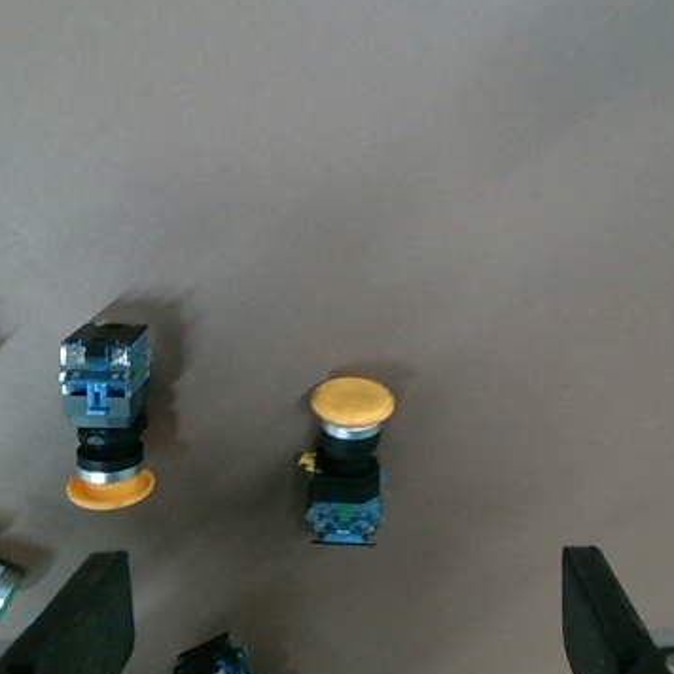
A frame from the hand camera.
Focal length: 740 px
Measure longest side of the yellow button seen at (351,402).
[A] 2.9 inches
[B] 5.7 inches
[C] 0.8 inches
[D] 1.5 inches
D
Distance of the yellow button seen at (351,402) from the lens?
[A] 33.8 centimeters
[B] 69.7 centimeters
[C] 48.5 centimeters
A
